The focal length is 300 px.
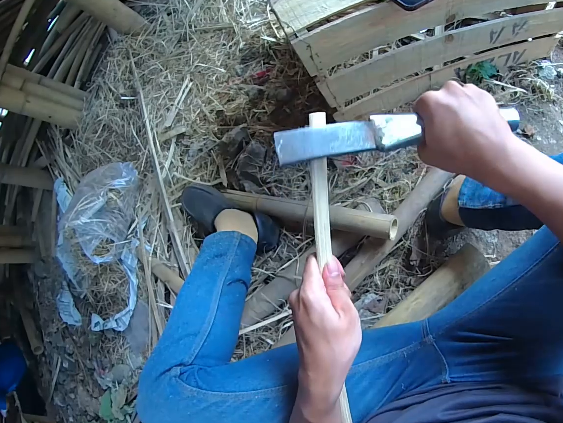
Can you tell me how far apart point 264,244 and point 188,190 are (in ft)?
0.82

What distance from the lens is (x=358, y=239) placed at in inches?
23.36

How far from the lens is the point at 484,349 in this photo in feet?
0.91

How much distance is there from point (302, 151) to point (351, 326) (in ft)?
0.55

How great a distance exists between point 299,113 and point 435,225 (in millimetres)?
417

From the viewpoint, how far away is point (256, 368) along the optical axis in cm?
37.6

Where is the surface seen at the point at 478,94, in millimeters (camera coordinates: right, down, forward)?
(186, -123, 238)

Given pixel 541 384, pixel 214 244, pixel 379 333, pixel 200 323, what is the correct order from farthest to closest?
pixel 214 244, pixel 200 323, pixel 379 333, pixel 541 384

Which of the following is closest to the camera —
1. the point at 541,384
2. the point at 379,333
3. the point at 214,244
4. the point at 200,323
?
the point at 541,384

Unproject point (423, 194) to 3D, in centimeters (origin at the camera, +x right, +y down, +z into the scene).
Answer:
(27.0, -3.6, 53.9)

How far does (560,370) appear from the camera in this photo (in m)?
0.22

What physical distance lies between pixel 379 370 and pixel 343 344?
0.15 meters

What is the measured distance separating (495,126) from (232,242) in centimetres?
49.5

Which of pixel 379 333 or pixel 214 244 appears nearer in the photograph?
pixel 379 333

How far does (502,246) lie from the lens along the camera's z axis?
0.50 meters

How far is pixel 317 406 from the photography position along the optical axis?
26.3 cm

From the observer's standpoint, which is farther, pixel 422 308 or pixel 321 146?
pixel 422 308

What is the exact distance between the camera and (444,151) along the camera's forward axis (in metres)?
0.25

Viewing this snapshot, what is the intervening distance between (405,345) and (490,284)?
0.473 ft

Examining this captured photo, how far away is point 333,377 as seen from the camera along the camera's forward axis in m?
0.26

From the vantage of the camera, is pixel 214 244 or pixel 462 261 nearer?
pixel 462 261

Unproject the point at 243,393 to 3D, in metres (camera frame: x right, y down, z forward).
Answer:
(-0.063, 0.231, 0.345)

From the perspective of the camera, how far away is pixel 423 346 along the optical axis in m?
0.34
